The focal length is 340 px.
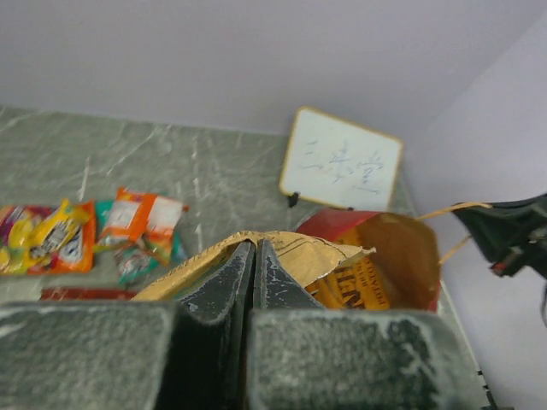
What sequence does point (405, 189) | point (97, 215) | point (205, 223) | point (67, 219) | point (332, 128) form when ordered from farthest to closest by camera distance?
1. point (405, 189)
2. point (332, 128)
3. point (205, 223)
4. point (97, 215)
5. point (67, 219)

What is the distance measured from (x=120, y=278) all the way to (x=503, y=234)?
563 millimetres

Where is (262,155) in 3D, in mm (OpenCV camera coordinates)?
(-25, -131, 853)

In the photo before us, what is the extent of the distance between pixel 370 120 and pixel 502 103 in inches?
11.97

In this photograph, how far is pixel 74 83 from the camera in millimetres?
679

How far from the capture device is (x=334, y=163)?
81.0cm

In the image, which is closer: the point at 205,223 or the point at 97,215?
the point at 97,215

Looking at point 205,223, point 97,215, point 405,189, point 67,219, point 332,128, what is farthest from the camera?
point 405,189

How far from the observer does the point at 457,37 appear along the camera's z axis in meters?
0.714

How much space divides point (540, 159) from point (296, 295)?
82.0cm

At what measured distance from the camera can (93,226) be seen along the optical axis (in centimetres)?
59.9

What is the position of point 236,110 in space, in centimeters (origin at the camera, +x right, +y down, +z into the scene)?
(-8.9, -23.6, 81.8)

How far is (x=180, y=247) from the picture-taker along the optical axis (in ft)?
2.048

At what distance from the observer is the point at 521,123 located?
2.362ft

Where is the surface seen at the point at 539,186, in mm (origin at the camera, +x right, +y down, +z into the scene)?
(552, -43, 684)

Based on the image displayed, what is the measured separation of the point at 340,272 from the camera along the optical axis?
654mm

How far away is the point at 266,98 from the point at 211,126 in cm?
15.7

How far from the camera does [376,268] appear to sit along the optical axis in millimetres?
668

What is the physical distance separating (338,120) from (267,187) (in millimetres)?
234

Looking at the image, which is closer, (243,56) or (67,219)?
(67,219)

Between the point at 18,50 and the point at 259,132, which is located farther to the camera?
the point at 259,132

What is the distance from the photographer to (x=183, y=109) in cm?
78.8

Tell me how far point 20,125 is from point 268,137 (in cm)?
55.0
